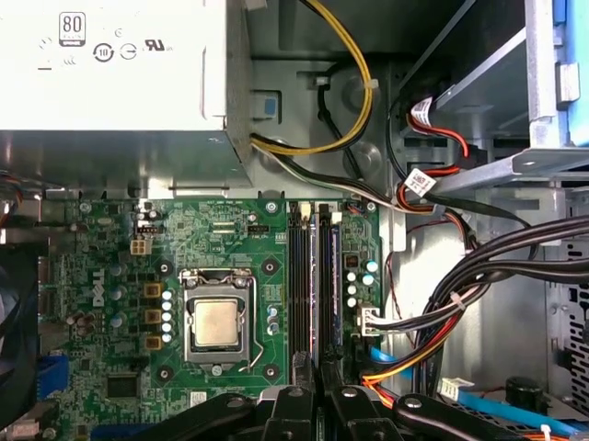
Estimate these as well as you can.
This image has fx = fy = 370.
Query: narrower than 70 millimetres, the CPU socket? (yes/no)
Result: yes
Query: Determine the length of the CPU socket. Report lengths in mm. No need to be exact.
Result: ~71 millimetres
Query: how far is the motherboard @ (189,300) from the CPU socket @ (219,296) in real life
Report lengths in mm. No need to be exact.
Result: ~21 millimetres
